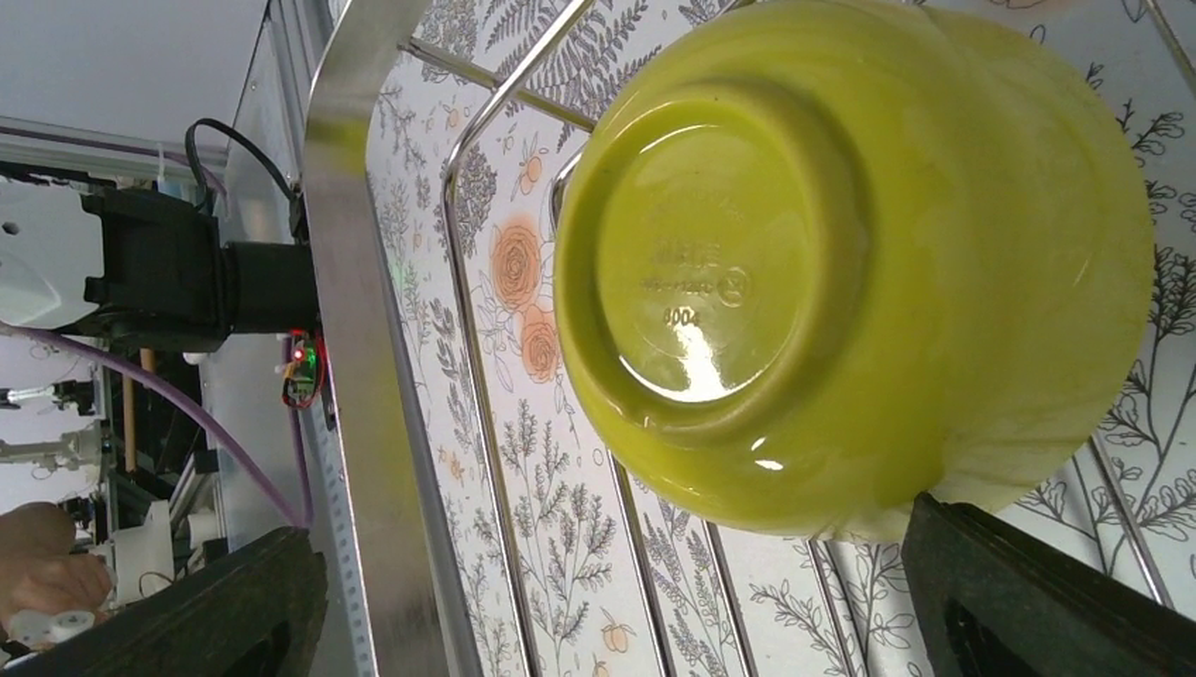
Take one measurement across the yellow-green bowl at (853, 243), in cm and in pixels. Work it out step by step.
Actual size: about 10.1 cm
Edge pixels: (556, 254), (1150, 283)
Size in pixels = sqrt((1150 - 556)^2 + (283 - 254)^2) = 595 px
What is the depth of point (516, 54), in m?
0.27
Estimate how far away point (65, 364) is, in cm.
301.3
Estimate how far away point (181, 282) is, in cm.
34.1
